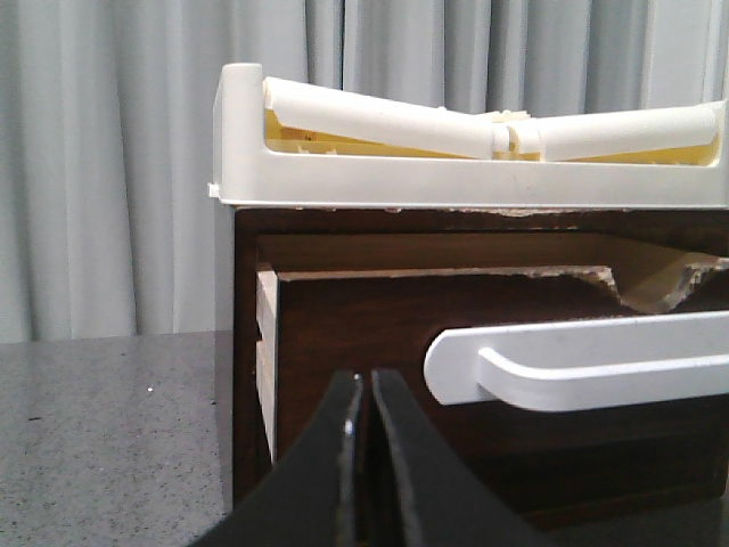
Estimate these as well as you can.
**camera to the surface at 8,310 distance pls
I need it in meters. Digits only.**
0.748

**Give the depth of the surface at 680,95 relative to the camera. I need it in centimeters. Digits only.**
104.3

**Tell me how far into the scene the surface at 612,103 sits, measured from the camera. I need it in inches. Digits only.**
41.4

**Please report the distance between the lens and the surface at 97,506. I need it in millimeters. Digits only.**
397

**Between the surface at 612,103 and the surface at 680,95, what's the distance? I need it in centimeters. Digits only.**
12.2

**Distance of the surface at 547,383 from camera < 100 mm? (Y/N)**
N

